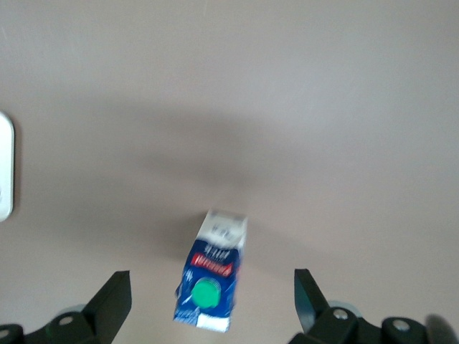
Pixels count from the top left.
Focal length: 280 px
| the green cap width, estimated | 3.9 centimetres |
